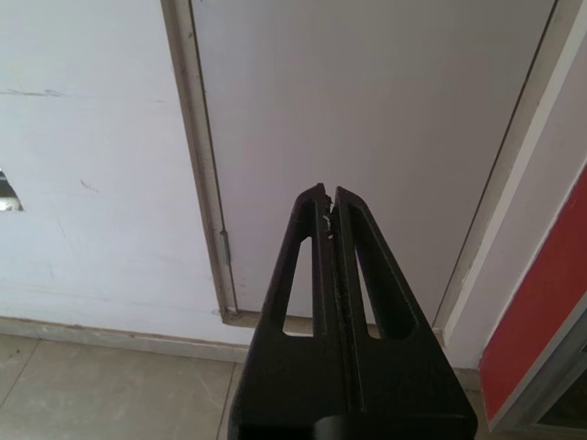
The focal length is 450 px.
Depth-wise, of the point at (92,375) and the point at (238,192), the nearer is the point at (238,192).
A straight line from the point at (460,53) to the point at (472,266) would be 45.1 cm long.
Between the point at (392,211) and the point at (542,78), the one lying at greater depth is the point at (392,211).
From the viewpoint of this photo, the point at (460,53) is 64.9 cm away.
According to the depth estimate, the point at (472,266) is 92.6 cm from the camera.
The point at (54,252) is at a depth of 103.6 cm.
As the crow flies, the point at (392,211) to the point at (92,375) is 93.6 cm.
